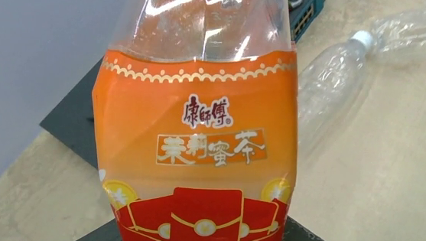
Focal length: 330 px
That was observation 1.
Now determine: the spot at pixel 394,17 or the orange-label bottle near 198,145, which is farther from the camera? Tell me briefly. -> The spot at pixel 394,17, by depth.
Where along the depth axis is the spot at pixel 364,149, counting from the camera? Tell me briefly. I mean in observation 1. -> 41.3 cm from the camera.
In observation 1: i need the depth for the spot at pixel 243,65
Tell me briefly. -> Maybe 7.2 cm.
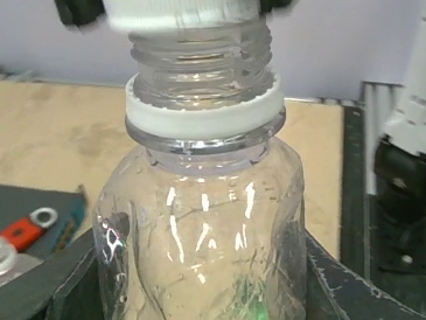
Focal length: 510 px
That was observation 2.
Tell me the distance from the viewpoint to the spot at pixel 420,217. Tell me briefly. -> I'd estimate 65.2 cm.
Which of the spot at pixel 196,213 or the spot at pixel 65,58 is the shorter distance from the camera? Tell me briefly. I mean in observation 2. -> Should be the spot at pixel 196,213.
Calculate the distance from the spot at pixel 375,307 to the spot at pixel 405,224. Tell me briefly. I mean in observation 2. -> Somewhere around 62.3 cm.
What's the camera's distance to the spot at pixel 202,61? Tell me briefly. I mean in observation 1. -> 7.3 cm or so.
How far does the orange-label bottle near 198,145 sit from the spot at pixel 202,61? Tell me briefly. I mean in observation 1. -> I'd say 1.8 cm.
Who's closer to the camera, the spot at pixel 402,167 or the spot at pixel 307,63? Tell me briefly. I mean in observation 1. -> The spot at pixel 402,167 sits closer.
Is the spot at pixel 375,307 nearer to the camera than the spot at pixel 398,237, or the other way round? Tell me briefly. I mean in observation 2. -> The spot at pixel 375,307 is the nearer one.
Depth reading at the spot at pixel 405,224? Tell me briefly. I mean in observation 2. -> 65.9 cm, roughly.
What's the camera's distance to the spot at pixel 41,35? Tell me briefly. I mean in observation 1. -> It's roughly 57.4 cm from the lens.
